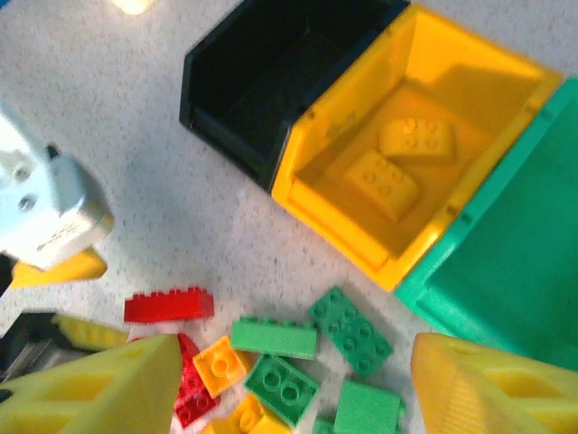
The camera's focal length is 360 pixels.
**Question:** The red lego at (191, 303) vs the yellow container at (388, 155): which is smaller in real life?
**Answer:** the red lego

**Question:** Where the black bin at (264, 65) is the reference, is the green container at (497, 284) right or left of it in the photo?
**Answer:** right

**Question:** Going by the image alone, is the black bin at (264, 65) on the right or the left of the yellow container at (388, 155)?
**Answer:** left

**Question:** To end up at the yellow container at (388, 155), should the red lego at (191, 303) be nudged left or right?
**Answer:** right

**Question:** As the frame is displayed, does the red lego at (191, 303) sit down or up from the black bin at (264, 65)?
**Answer:** down

**Question:** In image coordinates, must the yellow container at (388, 155) move up or down to reach the black bin at (264, 65)?
**Answer:** up

